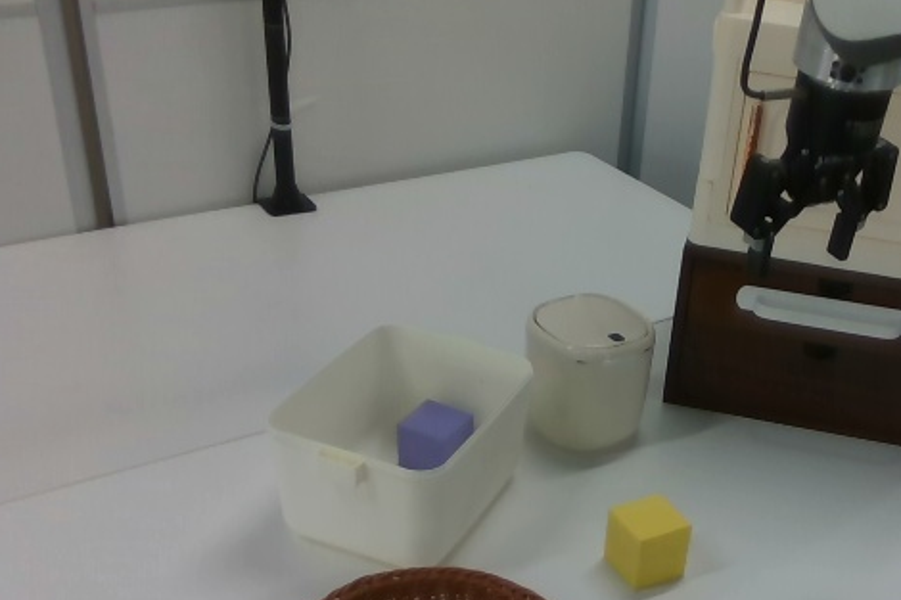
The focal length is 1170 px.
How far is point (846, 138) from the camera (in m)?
0.895
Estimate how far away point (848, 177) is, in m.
0.943
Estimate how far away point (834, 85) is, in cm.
87.9
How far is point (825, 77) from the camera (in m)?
0.867
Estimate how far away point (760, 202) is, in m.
0.918
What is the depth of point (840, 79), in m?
0.862
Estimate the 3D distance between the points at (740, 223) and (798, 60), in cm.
13.1
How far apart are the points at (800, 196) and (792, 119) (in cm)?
6.0
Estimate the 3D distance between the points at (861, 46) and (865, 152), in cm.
18.4
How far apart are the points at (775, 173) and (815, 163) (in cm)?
4.3
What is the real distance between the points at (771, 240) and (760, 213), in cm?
3.5
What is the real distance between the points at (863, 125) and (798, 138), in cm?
5.1
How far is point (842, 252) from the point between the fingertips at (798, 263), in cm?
4.4
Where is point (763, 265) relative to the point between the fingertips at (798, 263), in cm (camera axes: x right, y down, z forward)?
-3.5, 0.7, -3.8
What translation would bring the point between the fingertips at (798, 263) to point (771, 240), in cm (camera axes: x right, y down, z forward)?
-3.0, -1.1, -5.1
